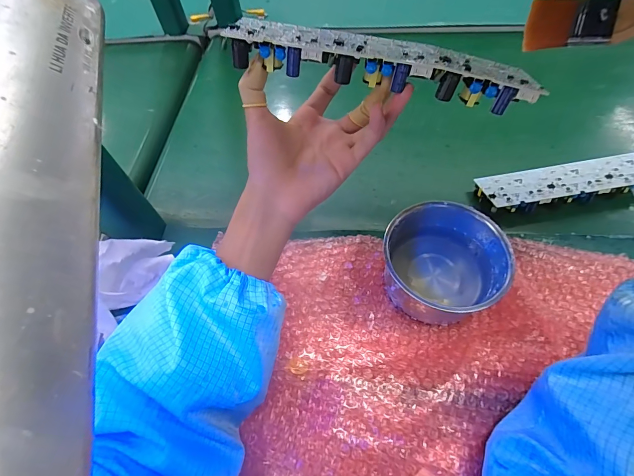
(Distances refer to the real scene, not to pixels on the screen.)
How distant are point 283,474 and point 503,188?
0.42 metres

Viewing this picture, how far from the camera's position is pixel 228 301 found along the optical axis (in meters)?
0.26

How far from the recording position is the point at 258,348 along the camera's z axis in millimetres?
266

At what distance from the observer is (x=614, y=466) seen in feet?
0.66

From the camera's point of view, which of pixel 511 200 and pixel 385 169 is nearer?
pixel 511 200

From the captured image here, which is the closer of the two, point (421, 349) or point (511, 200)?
point (421, 349)

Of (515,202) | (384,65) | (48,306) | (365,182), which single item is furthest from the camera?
(365,182)

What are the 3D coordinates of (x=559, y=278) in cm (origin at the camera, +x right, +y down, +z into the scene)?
(26.7, 4.4, 36.8)

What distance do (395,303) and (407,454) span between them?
0.14 meters

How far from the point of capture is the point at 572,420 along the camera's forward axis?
22.7 centimetres

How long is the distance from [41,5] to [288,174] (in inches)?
6.87

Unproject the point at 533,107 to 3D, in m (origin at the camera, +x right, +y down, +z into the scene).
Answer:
(0.365, -0.221, 0.564)

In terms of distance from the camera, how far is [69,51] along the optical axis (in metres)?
0.17

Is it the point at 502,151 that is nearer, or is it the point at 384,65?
the point at 384,65

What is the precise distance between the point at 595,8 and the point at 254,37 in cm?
22.5

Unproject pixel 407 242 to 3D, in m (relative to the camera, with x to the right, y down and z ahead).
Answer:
(0.105, 0.005, 0.385)

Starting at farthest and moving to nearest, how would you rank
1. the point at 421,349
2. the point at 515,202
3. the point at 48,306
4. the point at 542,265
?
the point at 515,202 → the point at 542,265 → the point at 421,349 → the point at 48,306

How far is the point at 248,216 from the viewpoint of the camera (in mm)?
290

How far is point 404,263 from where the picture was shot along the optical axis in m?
0.39

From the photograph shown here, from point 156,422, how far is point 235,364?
0.228ft

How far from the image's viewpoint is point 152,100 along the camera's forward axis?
61.6 cm

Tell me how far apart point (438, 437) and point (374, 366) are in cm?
8.0

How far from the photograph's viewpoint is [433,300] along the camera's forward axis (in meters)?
0.37
